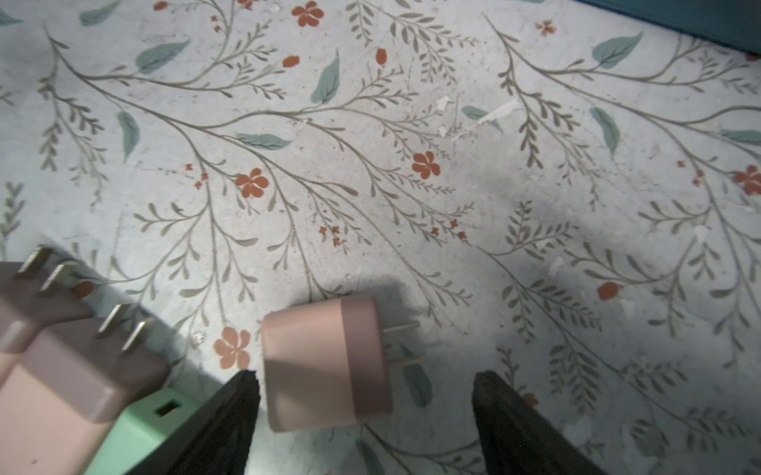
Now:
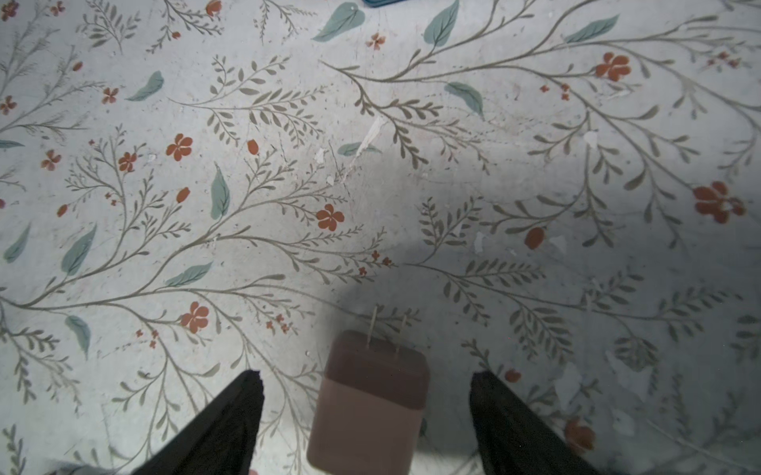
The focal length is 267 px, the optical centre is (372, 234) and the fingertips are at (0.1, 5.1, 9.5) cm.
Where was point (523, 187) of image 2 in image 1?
[619, 240]
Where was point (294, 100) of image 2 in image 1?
[442, 36]
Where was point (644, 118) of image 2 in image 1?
[756, 242]
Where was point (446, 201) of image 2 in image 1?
[543, 213]
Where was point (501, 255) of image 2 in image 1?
[570, 289]
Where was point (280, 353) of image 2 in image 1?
[321, 261]
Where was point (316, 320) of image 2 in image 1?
[370, 251]
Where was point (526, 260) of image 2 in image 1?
[591, 306]
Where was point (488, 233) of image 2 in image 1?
[568, 263]
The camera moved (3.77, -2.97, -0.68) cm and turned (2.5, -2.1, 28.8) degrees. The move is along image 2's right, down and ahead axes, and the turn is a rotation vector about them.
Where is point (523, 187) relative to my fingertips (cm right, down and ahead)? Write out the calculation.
In image 1: (619, 240)
Lens distortion: small
Without the rotation = (619, 240) rotated by (-2.5, 2.1, -28.8) degrees = (609, 126)
Parallax in x = 609 - 523 = 86 px
Pixels from centre = 609 - 372 = 237 px
Depth = (focal length · move right - pixels from centre · move ahead) / parallax = (267 · 3.77 - 237 · (-0.68)) / 86 = (1006.59 - (-161.16)) / 86 = 1167.75 / 86 = 13.6 cm
Right of the camera = (x - centre x) · depth / focal length = (523 - 372) · 13.6 / 267 = 7.7 cm
Down from the camera = (y - centre y) · depth / focal length = (187 - 234) · 13.6 / 267 = -2.4 cm
From the fingertips = (right, down, depth) - fingertips = (7.7, -2.4, 13.6) - (0.1, 5.1, 9.5) = (7.6, -7.5, 4.1) cm
Between the fingers? no
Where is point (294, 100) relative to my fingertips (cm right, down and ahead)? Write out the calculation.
In image 1: (442, 36)
Lens distortion: small
Without the rotation = (442, 36) rotated by (-2.5, 2.1, -28.8) degrees = (351, 41)
Parallax in y = 41 - 100 = -59 px
Pixels from centre = 41 - 234 = -193 px
Depth = (focal length · move down - pixels from centre · move ahead) / parallax = (267 · (-2.97) - (-193) · (-0.68)) / (-59) = (-792.99 - 131.24) / (-59) = -924.23 / (-59) = 15.7 cm
Right of the camera ≈ -4.5 cm
Down from the camera ≈ -7.4 cm
From the fingertips = (right, down, depth) - fingertips = (-4.5, -7.4, 15.7) - (0.1, 5.1, 9.5) = (-4.6, -12.5, 6.2) cm
Between the fingers? no
